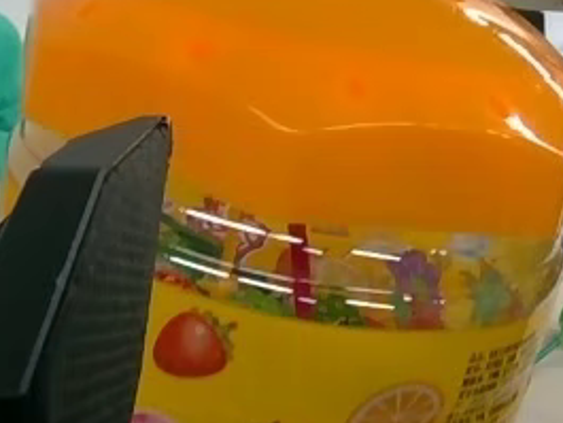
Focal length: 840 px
> What distance is there between the spot at (x=534, y=139) and the spot at (x=134, y=11)? (in cm) Digits only.
8.1
> How far back from the lens is the spot at (x=357, y=60)? (in cm) Digits only.
15.1
> Between the spot at (x=415, y=396) and the spot at (x=130, y=345), what's closest to the camera?
spot at (x=130, y=345)
> Between the spot at (x=15, y=260) and the spot at (x=534, y=139), what's closest to the camera?
spot at (x=15, y=260)
> How far from the camera would you say the spot at (x=134, y=11) is? (in cm) Digits only.
16.1
> How far away does the spot at (x=389, y=181) sit from the point where this was shot? (in cm) Digits only.
15.0
